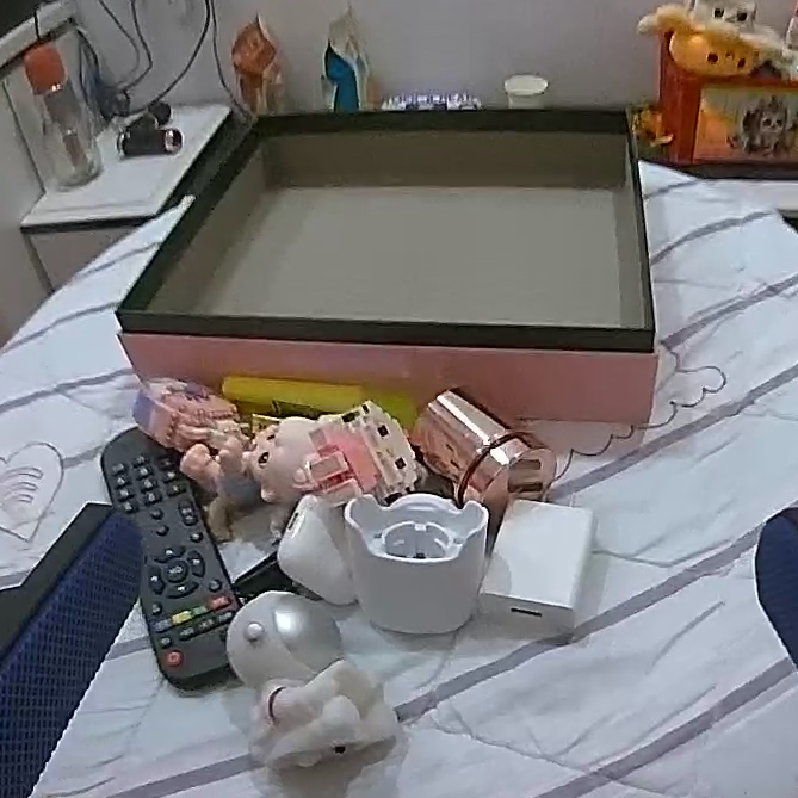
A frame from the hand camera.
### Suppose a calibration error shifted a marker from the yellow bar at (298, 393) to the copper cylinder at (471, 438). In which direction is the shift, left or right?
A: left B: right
B

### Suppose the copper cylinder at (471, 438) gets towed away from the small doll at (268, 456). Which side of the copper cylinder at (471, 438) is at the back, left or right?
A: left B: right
A

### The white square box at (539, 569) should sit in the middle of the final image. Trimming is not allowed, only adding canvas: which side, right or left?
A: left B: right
B

